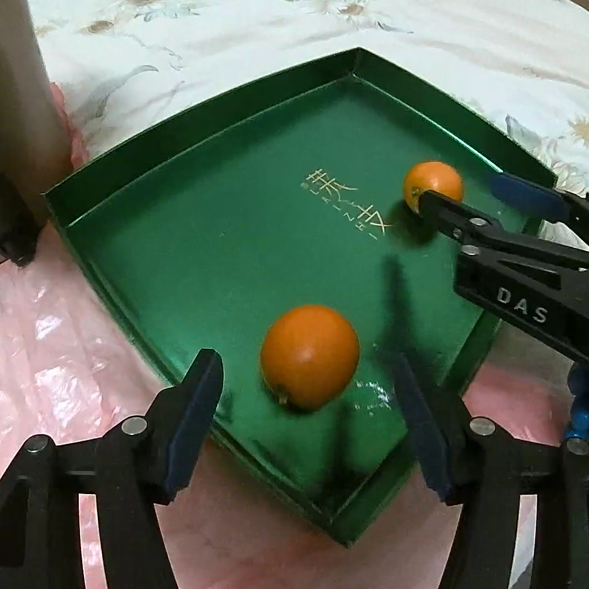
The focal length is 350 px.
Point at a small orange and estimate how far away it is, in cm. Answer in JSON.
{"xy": [308, 358], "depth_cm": 12.3}
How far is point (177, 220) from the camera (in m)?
0.191
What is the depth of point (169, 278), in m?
0.173
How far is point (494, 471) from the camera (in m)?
0.057
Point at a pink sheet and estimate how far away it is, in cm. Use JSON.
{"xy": [78, 376], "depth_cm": 13.3}
